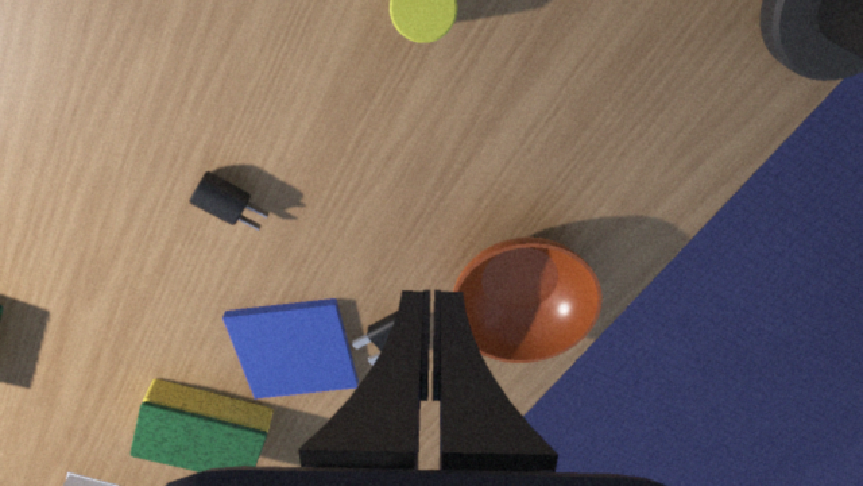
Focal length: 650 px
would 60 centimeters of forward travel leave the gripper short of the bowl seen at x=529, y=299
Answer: no
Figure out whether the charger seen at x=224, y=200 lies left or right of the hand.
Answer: left
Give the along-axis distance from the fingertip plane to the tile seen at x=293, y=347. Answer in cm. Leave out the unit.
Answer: 27.5
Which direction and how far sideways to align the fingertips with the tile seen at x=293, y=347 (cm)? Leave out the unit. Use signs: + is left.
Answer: 11.9
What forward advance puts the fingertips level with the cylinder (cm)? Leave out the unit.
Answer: 25.6
